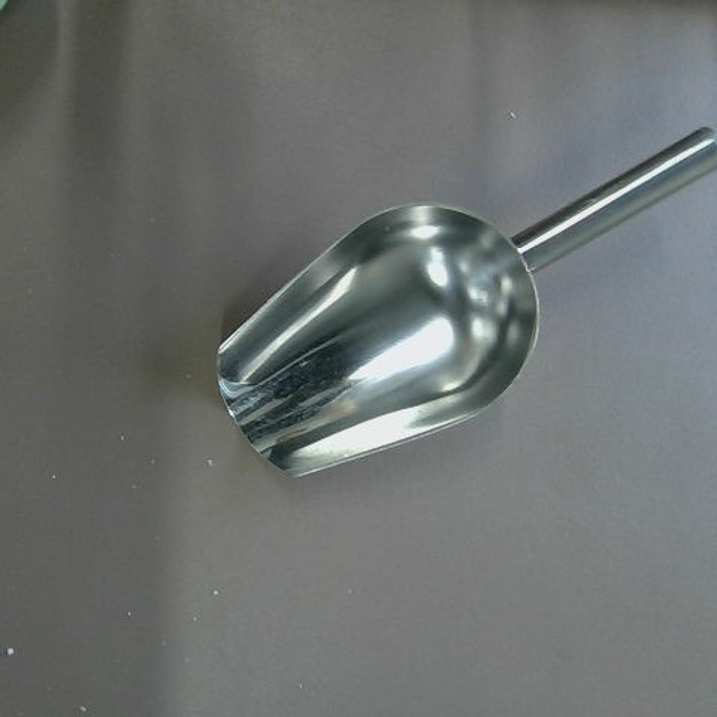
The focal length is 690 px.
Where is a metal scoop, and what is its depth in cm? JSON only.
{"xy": [384, 336], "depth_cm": 31.5}
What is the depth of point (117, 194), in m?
0.334
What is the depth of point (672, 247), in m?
0.341
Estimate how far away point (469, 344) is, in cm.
31.2
